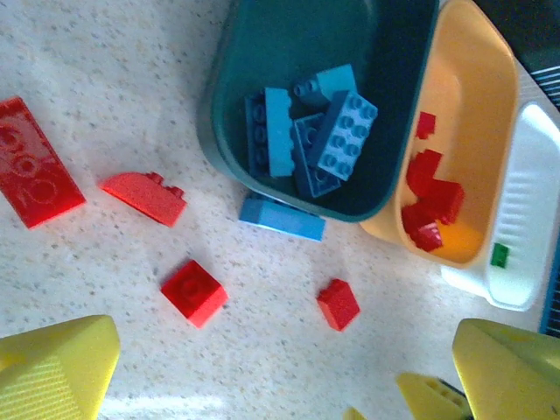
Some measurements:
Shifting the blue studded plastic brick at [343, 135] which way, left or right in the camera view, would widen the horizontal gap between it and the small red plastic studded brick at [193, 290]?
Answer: right
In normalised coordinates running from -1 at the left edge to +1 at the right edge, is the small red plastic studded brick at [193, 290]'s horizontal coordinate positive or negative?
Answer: negative
